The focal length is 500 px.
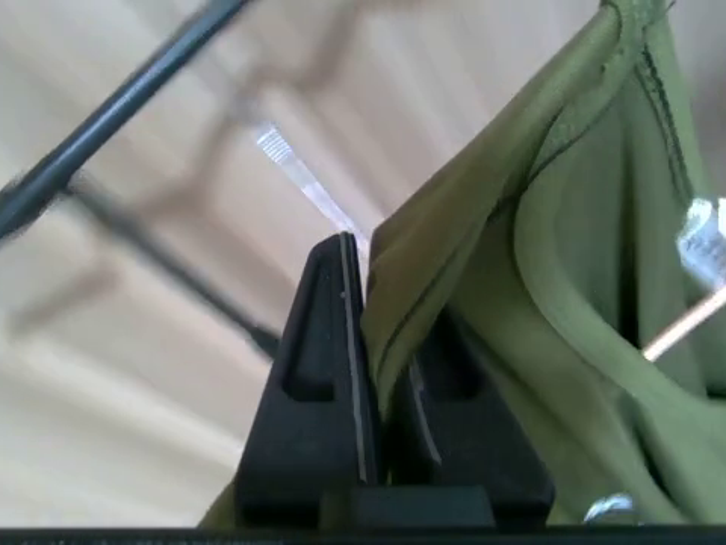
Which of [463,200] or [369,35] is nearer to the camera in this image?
[463,200]

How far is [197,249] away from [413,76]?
372 mm

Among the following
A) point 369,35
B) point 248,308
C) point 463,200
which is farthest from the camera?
point 248,308

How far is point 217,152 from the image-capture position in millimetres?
597

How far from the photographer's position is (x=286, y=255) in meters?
0.75

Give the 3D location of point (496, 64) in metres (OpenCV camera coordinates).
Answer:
(0.188, -0.296, 0.721)

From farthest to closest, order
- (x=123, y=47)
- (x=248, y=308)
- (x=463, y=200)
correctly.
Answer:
(x=248, y=308), (x=123, y=47), (x=463, y=200)

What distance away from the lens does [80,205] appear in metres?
0.40

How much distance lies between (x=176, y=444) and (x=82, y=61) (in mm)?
661

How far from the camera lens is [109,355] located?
68.2cm

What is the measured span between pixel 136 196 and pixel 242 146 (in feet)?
0.47

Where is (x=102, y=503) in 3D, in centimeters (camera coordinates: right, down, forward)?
(-46.9, 41.5, 85.7)

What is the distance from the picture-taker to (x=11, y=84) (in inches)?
18.73

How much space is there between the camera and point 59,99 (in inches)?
20.05

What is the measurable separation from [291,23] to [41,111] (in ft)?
0.97

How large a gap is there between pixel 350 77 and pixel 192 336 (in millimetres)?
454

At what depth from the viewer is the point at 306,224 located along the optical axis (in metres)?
0.70

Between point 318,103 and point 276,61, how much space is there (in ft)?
0.27

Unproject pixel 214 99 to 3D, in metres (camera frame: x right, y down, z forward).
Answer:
(-0.167, -0.194, 0.544)

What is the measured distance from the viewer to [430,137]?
0.74 meters

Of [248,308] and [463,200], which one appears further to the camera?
[248,308]

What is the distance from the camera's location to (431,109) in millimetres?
711

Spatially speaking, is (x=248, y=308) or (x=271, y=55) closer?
(x=271, y=55)
